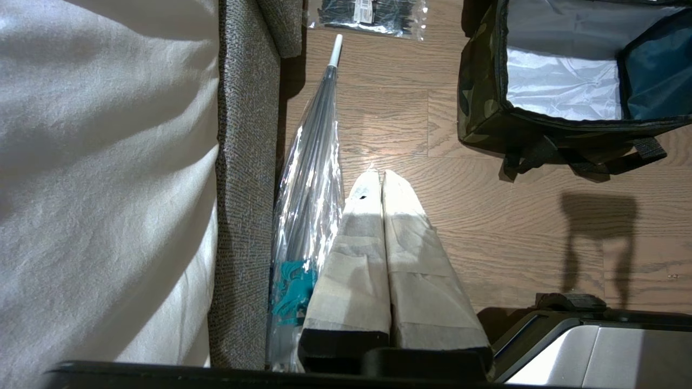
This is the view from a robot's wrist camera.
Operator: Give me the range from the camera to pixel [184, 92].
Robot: 9.8 inches.
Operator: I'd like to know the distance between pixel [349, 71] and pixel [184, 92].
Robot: Approximately 18.4 inches.
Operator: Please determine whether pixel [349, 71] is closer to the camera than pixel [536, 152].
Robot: No.
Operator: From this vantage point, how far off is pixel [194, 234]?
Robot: It's 10.4 inches away.
